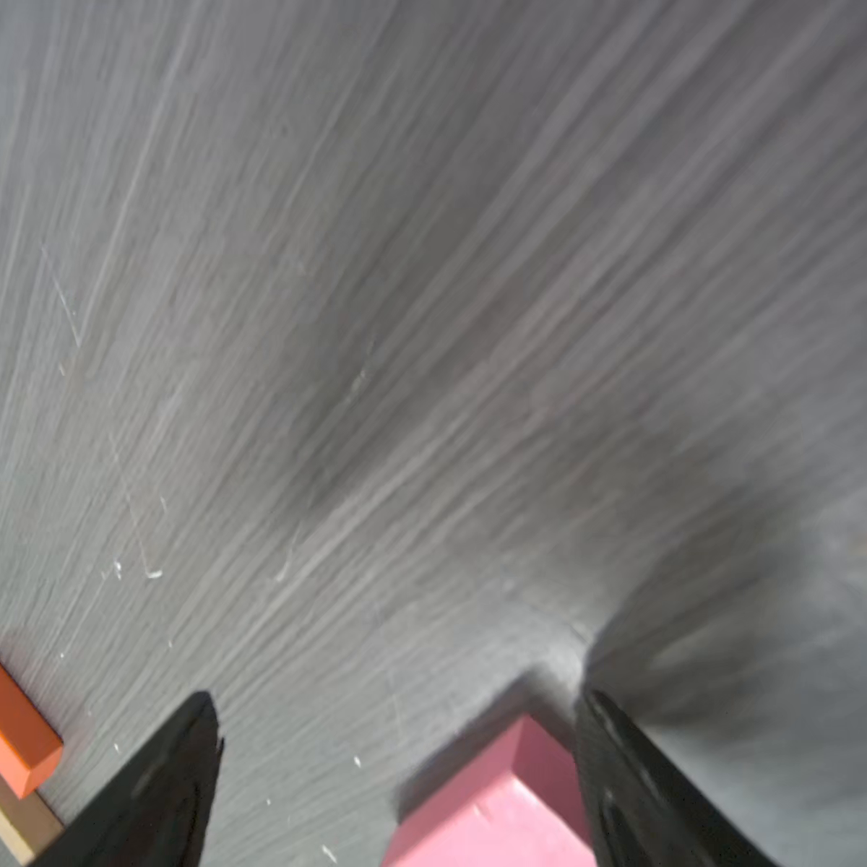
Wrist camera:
Question: Where does the light pink block seen at 505,817 sit, left or right, with respect to the gripper? Reply in plain English.
Answer: From what I can see, right.

Question: Does the orange block seen at 23,748 appear on the right-hand side relative to the gripper? Reply YES or NO.
Answer: NO

Question: In the direction the gripper is pointing, how far off is the orange block seen at 23,748 (meters)? Roughly is fine. Reply in plain English.
Answer: 0.07 meters along the approach axis.

Question: which way in the cam pic up or down so the jaws face the orange block seen at 23,748
Reply in plain English.
Answer: In the picture, down.

